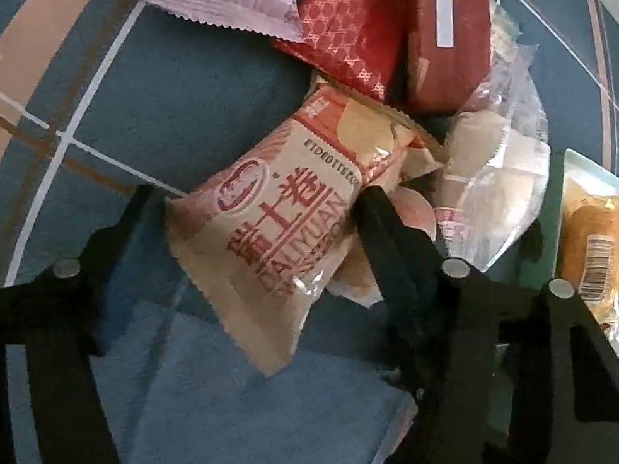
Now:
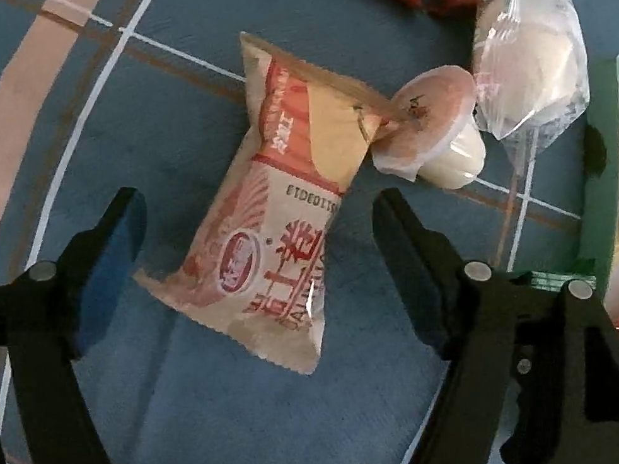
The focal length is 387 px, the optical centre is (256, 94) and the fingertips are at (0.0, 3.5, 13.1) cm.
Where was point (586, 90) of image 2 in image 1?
[539, 208]
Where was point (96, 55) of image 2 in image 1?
[32, 164]
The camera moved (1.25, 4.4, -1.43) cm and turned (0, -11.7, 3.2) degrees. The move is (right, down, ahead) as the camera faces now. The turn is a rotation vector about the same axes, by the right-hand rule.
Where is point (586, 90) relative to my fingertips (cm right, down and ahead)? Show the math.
Same point in image 1: (539, 208)
Lens distortion: too large to triangulate
Depth ~ 11.7 cm
Right of the camera ~ 13.7 cm
Down from the camera ~ -0.2 cm
Offset = (right, down, depth) - fingertips = (13.7, -0.2, 11.7) - (0.0, 3.5, 13.1) = (13.7, -3.7, -1.4) cm
Would closing now pinch that exact spot? no
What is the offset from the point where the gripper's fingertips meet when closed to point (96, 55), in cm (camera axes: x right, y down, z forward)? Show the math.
Same point in image 1: (32, 164)
Lens distortion: too large to triangulate
Depth ~ 14.7 cm
Right of the camera ~ -6.5 cm
Down from the camera ~ -1.6 cm
Offset = (right, down, depth) - fingertips = (-6.5, -1.6, 14.7) - (0.0, 3.5, 13.1) = (-6.5, -5.1, 1.6) cm
Would closing now pinch that exact spot? no
